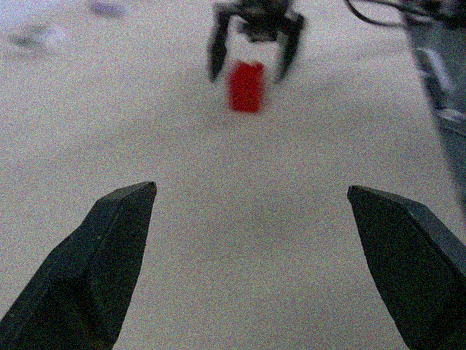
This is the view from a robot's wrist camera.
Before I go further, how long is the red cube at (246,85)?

~4.8 centimetres

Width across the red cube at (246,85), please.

~3.4 centimetres

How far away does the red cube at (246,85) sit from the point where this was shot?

~27.4 centimetres

